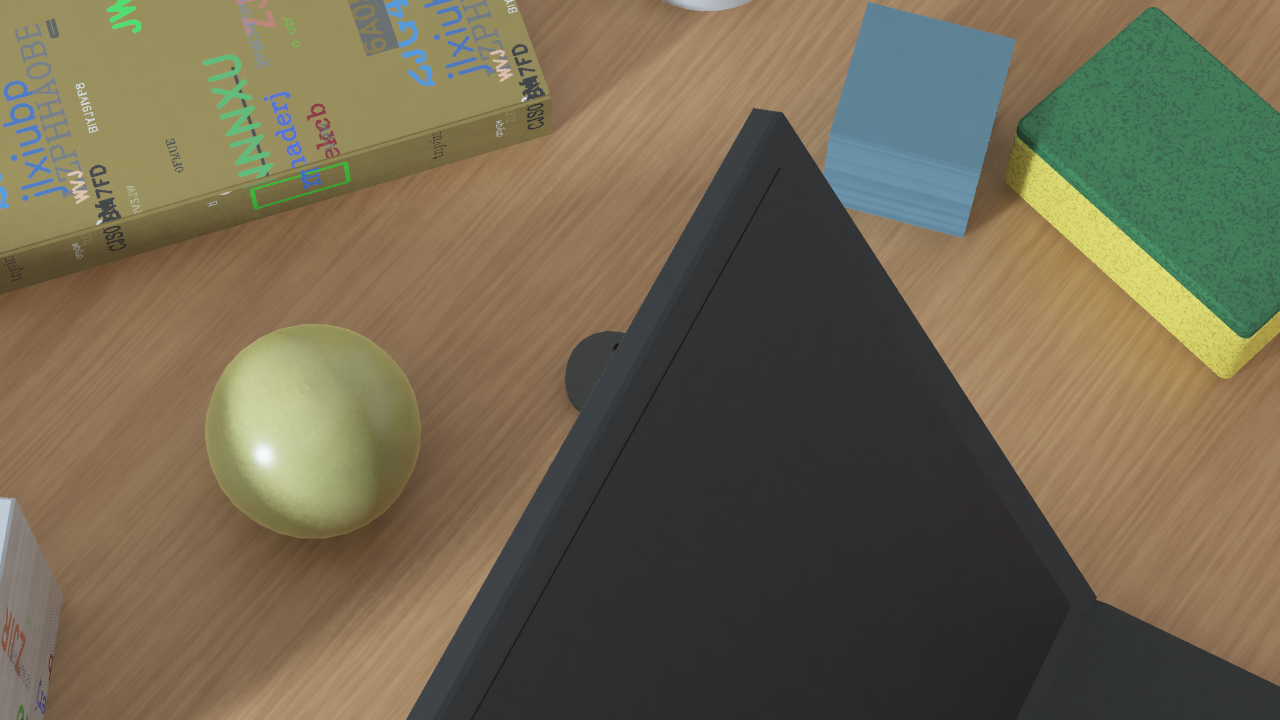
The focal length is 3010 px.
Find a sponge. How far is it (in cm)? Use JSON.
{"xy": [1165, 185], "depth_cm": 82.3}
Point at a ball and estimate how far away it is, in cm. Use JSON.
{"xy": [313, 431], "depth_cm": 76.9}
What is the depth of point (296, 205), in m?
0.853
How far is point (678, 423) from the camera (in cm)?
64.1
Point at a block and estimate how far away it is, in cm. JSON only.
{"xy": [916, 118], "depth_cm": 82.1}
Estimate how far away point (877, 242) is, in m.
0.853
